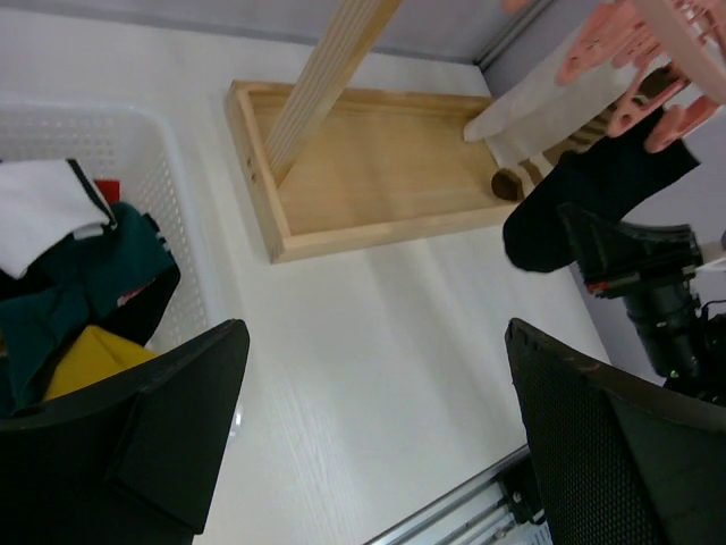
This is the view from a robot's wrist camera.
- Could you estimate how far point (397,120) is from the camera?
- about 75.3 cm
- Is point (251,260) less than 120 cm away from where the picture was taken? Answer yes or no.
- yes
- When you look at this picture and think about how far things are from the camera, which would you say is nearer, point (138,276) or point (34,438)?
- point (34,438)
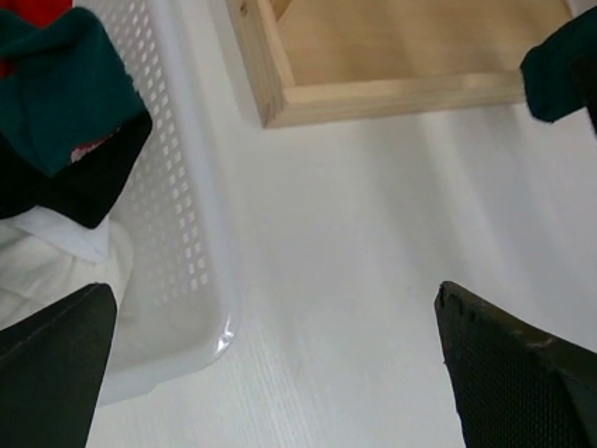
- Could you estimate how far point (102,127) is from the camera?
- about 35.7 cm
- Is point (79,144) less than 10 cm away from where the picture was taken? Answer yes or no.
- no
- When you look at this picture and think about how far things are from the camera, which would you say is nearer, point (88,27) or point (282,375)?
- point (88,27)
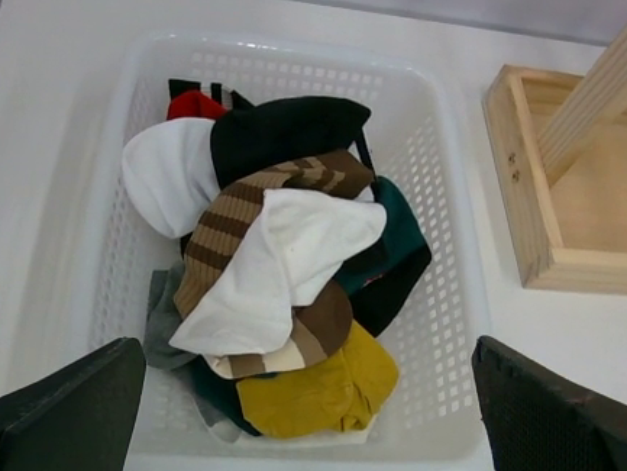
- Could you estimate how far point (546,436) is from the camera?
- about 10.1 cm
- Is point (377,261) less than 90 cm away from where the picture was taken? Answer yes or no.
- yes
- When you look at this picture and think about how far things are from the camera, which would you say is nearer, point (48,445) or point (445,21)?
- point (48,445)
